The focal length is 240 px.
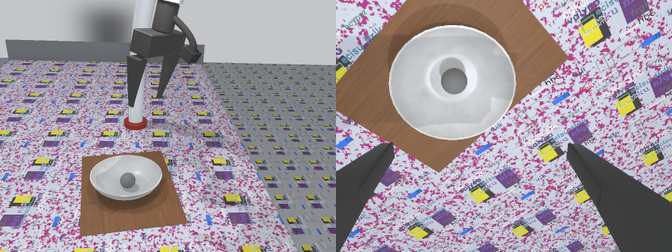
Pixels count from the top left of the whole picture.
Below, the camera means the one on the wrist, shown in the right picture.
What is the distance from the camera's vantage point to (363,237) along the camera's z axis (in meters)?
0.589

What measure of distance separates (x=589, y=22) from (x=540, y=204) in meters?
0.444

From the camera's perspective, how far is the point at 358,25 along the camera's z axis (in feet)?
1.083

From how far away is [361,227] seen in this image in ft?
1.866

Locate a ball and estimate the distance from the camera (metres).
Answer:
(453, 81), 0.363 metres

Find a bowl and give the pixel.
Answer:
(426, 90)

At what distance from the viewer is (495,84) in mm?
415

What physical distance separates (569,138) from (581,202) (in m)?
0.221

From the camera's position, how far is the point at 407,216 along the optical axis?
0.579 m

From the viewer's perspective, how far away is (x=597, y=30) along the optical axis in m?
0.414

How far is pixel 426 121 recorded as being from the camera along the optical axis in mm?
414

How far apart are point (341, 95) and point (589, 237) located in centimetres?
74.3

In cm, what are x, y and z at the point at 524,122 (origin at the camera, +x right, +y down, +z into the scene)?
(3.9, -1.1, 49.3)

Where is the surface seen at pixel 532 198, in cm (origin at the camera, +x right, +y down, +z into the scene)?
(6.7, 17.2, 62.8)

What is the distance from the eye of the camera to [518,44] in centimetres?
39.8
